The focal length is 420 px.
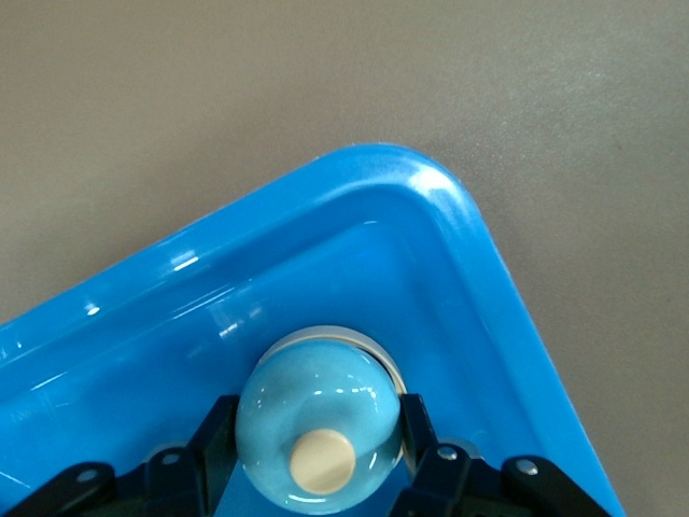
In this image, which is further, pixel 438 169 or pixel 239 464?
pixel 239 464

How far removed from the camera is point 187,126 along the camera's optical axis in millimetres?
170

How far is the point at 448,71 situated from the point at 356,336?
0.351 feet

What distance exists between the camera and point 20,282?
179 millimetres

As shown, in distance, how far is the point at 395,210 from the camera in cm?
14.8

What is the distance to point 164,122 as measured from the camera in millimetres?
170

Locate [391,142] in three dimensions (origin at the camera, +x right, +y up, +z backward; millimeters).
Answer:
(17, 46, -162)

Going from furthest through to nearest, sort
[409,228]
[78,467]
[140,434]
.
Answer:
[140,434] → [409,228] → [78,467]

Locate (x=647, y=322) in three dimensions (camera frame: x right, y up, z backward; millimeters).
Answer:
(115, -24, -157)

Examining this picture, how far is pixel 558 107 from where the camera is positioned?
15.6cm

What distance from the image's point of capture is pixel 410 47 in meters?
0.160

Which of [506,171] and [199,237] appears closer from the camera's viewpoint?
[199,237]

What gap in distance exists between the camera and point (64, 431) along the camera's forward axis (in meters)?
0.177

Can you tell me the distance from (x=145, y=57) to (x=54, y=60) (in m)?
0.040

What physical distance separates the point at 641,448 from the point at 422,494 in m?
0.122

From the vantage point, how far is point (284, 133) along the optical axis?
0.545 feet

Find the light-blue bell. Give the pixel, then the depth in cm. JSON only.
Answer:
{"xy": [307, 388], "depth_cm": 12.6}

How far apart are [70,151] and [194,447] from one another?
0.445 ft
